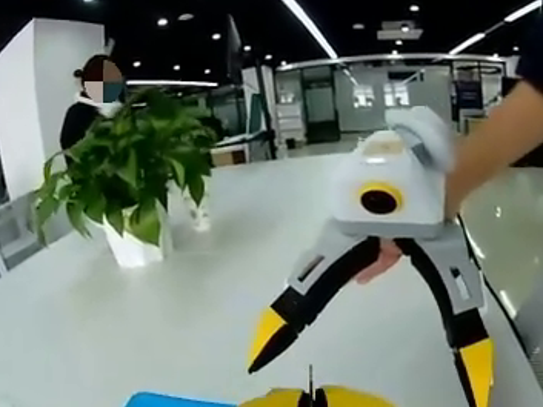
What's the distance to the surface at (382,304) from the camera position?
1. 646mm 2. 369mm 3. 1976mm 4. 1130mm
2
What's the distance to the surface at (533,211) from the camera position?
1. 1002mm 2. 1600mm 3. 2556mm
3
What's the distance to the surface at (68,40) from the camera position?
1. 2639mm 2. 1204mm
1
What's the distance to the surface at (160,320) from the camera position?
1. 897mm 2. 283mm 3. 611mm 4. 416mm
4
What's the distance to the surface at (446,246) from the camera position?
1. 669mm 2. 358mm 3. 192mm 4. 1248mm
3
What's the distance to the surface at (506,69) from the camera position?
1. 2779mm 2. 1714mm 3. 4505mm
3
